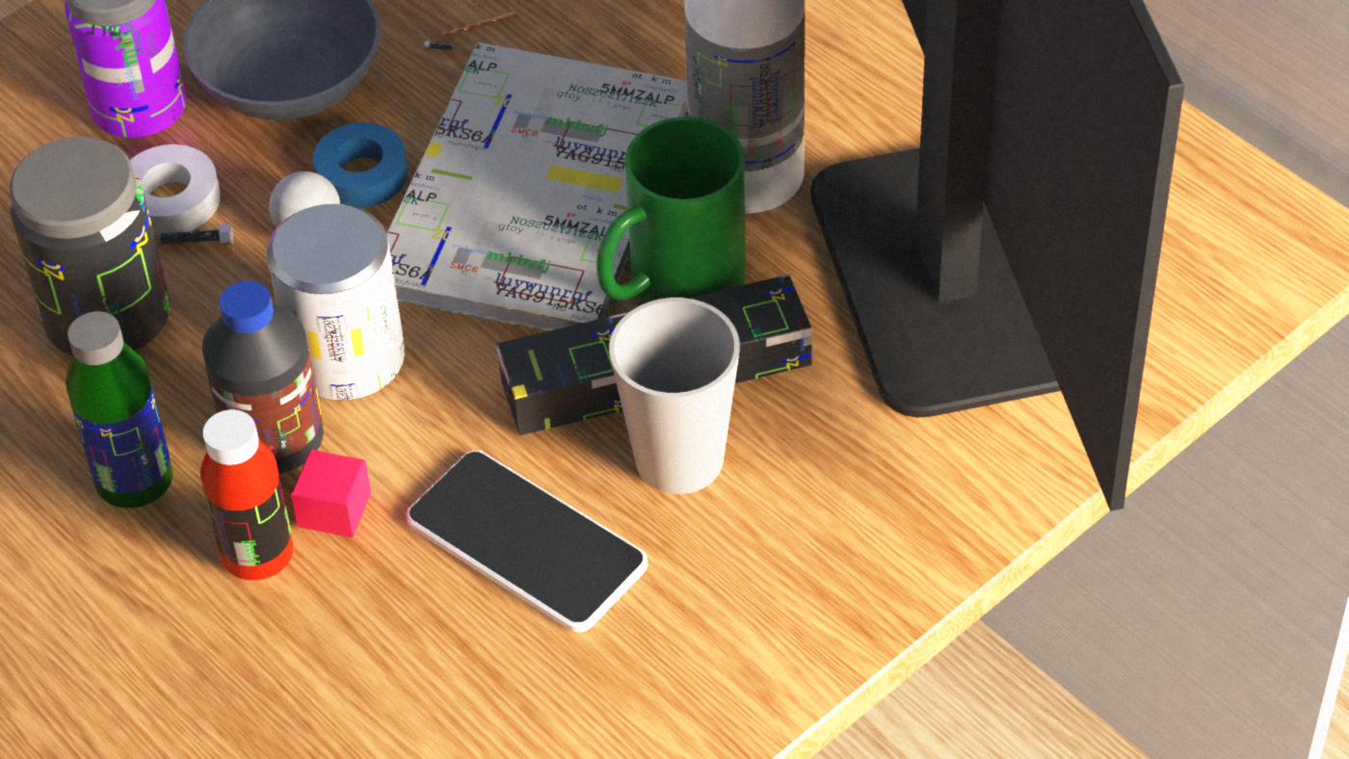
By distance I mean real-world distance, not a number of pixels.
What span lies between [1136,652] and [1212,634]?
12.2 cm

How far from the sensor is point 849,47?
6.744 ft

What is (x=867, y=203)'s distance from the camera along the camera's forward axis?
76.64 inches

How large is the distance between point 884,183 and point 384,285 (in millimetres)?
356

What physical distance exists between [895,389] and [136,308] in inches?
18.87

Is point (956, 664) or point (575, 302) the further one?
point (956, 664)

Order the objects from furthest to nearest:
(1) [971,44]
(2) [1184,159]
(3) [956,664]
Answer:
1. (3) [956,664]
2. (2) [1184,159]
3. (1) [971,44]

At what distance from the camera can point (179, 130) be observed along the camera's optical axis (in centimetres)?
202.3

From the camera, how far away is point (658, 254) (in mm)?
1857

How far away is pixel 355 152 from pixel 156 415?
29.2 centimetres

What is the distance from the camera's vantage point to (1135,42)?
145.7 cm

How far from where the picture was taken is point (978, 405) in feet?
6.044

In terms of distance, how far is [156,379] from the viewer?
6.171 feet

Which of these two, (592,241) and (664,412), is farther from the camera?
(592,241)

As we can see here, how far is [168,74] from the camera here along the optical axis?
6.527ft

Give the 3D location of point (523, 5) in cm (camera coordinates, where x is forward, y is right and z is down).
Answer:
(209.2, -10.6, -26.4)

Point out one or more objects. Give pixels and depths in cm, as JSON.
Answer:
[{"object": "bottle", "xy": [245, 498], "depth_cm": 171.6}]

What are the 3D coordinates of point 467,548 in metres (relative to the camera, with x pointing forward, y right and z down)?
(1.778, -0.124, 0.101)
